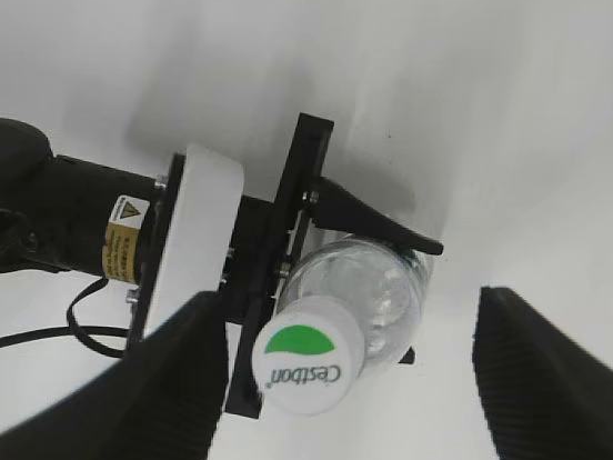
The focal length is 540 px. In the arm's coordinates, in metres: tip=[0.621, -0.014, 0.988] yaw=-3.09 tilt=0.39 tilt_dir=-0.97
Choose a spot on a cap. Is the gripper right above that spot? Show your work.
Cap: pixel (308, 357)
Spot straight below the gripper: (410, 237)
Gap right in the picture ≈ -0.017 m
Gap up in the picture ≈ -0.016 m
Picture right, in the arm's axes = (cos(yaw), sin(yaw)) = (cos(-3.09), sin(-3.09)) = (-0.999, -0.052)
Picture up, in the arm's axes = (-sin(yaw), cos(yaw)) = (0.052, -0.999)
Move = gap right · picture right + gap up · picture up = -0.017 · (-0.999, -0.052) + (-0.016) · (0.052, -0.999) = (0.016, 0.017) m
New position = tip + move = (0.621, -0.014) + (0.016, 0.017) = (0.637, 0.003) m
Distance to move = √(0.016² + 0.017²) = 0.023 m
Lined up (within 0.02 m)? 0.023 ≥ 0.02, so no
